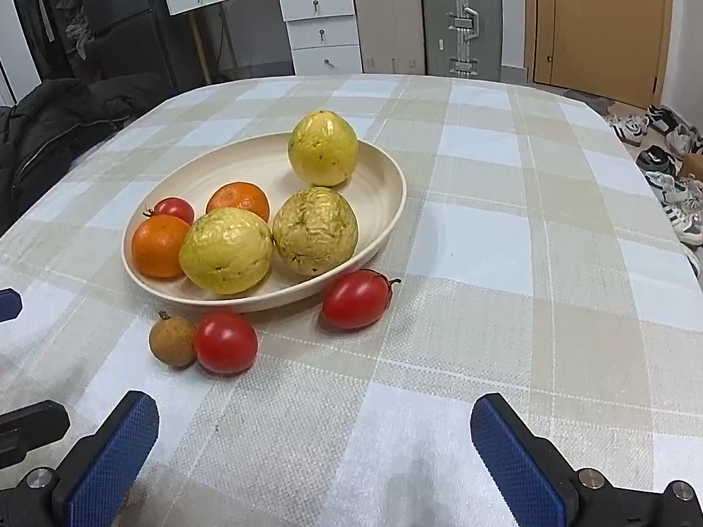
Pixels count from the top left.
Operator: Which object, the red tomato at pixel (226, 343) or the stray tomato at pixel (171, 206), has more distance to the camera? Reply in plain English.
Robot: Of the two, the red tomato at pixel (226, 343) and the stray tomato at pixel (171, 206), the farther is the stray tomato.
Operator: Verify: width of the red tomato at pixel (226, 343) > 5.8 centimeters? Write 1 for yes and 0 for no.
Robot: 0
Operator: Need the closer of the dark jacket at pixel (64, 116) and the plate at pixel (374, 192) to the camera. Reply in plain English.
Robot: Of the dark jacket at pixel (64, 116) and the plate at pixel (374, 192), the one in front from the camera's view is the plate.
